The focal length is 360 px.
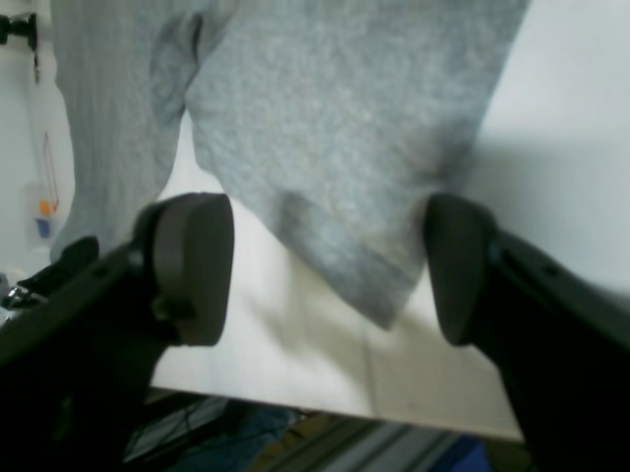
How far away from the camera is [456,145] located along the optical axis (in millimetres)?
111

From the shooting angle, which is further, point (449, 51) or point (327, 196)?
point (327, 196)

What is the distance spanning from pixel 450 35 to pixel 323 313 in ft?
0.389

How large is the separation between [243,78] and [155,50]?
0.390 feet

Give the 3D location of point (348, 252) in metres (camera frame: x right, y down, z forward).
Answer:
(0.014, 0.007, 0.148)

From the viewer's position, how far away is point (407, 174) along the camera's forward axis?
0.407 feet

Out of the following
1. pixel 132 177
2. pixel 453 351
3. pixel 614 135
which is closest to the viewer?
pixel 614 135

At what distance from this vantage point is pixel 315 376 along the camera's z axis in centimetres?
17.6

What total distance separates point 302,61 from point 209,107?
8.5 cm

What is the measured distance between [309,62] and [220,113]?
0.252 ft

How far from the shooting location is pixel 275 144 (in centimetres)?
17.6

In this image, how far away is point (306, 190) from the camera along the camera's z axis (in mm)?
163

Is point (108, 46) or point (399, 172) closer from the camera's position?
point (399, 172)

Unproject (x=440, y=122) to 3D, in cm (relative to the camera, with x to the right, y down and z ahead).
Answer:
(4.0, -3.6, 11.3)

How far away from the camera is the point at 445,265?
0.288 feet

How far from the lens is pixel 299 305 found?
0.178 metres

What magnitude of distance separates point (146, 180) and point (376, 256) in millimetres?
247

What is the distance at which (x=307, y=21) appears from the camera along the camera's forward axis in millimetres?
152

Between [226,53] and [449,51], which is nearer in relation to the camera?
[449,51]

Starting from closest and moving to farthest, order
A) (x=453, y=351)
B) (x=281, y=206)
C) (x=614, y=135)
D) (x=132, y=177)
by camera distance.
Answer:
(x=614, y=135) → (x=453, y=351) → (x=281, y=206) → (x=132, y=177)

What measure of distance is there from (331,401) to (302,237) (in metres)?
0.079

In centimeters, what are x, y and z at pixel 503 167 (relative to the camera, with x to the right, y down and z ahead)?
(5.4, -2.0, 10.2)

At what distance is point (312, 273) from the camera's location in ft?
0.553
